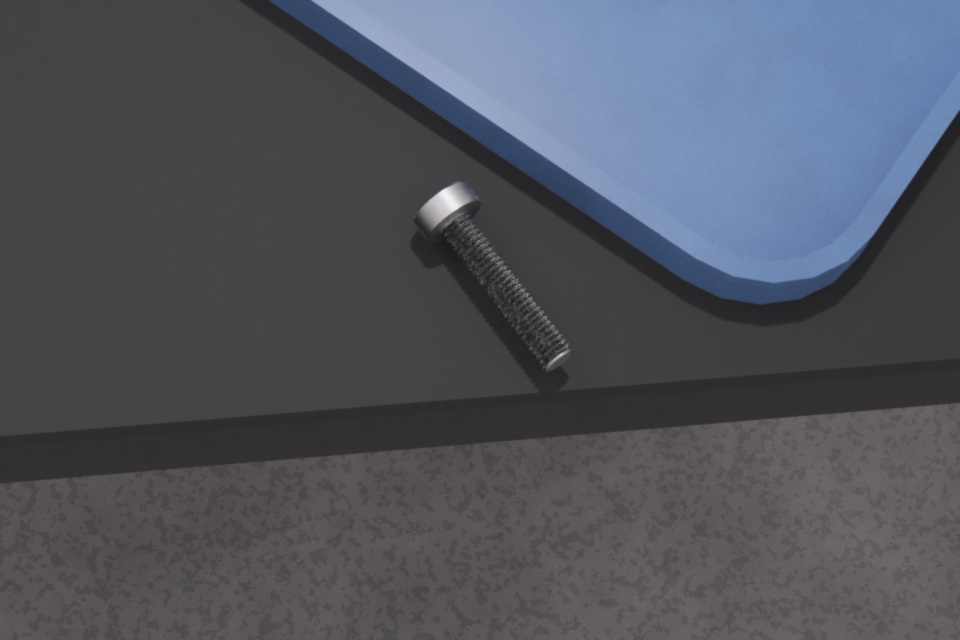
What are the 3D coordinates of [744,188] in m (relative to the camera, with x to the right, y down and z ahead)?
(0.062, -0.031, 0.550)

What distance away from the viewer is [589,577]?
1.144 meters

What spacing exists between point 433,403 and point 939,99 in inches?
5.53

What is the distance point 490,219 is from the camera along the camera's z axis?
0.543 meters

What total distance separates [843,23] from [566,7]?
0.222ft

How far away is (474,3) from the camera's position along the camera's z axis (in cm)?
56.0

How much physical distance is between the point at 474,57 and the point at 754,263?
0.274 ft

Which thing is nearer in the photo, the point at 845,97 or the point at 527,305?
the point at 527,305

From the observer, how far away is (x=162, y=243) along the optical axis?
53.2cm

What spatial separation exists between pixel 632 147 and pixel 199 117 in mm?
101

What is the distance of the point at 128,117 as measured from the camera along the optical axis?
54.3cm

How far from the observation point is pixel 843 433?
46.67 inches

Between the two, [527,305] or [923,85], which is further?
[923,85]

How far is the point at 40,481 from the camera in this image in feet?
3.712

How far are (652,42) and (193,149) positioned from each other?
0.112 metres

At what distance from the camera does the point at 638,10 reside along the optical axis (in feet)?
1.850

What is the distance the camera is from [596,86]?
555mm

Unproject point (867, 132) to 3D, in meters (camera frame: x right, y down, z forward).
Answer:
(0.092, -0.045, 0.559)

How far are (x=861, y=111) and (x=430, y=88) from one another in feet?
0.342

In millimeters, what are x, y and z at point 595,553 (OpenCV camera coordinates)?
(56, 114, 1149)
